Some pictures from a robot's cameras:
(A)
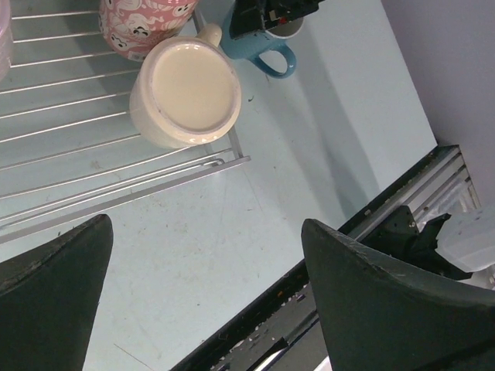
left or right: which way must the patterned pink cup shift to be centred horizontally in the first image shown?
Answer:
right
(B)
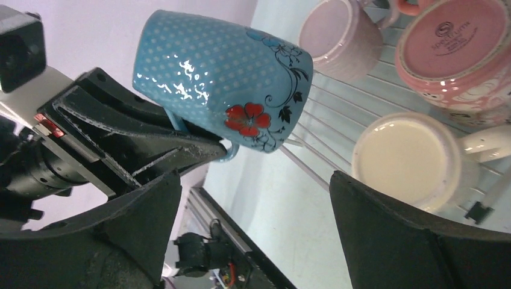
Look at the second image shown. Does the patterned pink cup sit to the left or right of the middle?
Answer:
right
